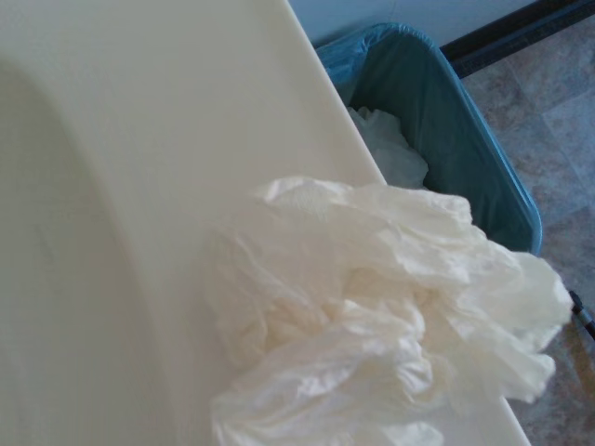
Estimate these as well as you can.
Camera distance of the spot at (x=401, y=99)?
32.8 inches

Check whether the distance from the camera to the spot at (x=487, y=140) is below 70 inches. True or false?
True

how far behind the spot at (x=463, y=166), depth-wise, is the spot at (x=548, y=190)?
12.5 inches

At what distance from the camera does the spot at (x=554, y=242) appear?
42.2 inches

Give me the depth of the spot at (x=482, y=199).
29.7 inches

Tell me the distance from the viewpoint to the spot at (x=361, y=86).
32.3 inches

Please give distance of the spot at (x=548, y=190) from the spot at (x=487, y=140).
18.2 inches

